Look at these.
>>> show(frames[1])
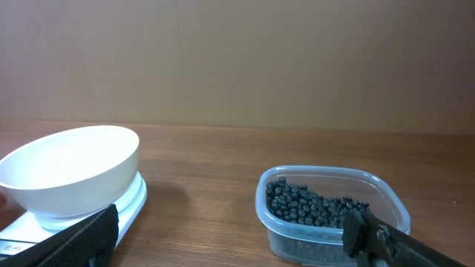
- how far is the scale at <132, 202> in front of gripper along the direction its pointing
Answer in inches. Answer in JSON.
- {"value_in": 7.7}
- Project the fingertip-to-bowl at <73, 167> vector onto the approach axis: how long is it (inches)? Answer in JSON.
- {"value_in": 9.7}
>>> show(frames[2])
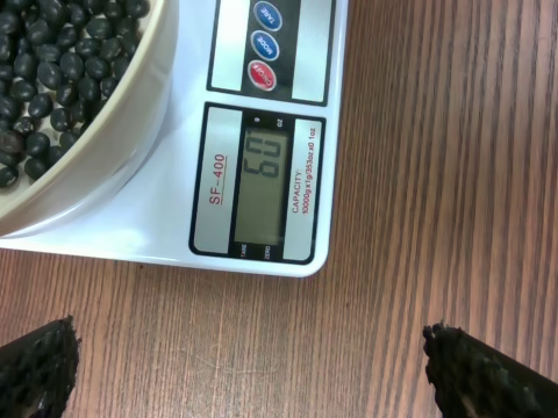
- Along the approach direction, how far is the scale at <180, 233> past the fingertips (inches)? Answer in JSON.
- {"value_in": 2.8}
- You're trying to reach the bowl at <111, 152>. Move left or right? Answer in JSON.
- {"value": "left"}
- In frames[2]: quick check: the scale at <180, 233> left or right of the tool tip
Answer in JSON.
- {"value": "left"}
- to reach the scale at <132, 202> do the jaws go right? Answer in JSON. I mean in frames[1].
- {"value": false}
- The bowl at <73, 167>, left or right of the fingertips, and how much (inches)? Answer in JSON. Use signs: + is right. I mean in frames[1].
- {"right_in": -10.1}
